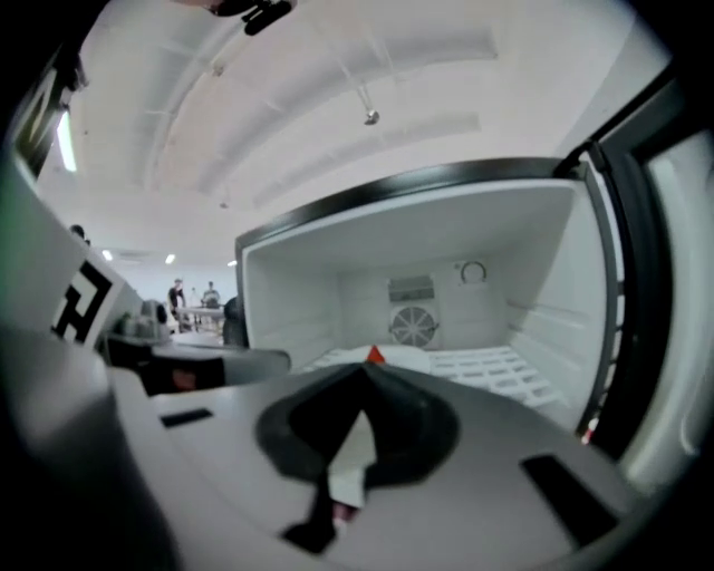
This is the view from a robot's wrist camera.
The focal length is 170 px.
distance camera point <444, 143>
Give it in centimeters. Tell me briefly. Along the camera's viewing axis, point <444, 143> is 216.0 centimeters out.
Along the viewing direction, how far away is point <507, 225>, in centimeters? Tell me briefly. In this image, the depth of point <507, 225> is roughly 14.0 centimeters.
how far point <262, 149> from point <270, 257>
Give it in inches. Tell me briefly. The actual distance between point <262, 149> and point <270, 257> is close to 126.8 inches.
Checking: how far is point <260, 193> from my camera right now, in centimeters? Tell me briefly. From the viewpoint of this photo, point <260, 193> is 310.3 centimeters away.
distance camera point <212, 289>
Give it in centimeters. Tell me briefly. Looking through the camera, point <212, 289> is about 290.8 centimeters away.
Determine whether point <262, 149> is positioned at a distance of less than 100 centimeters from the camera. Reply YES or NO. NO
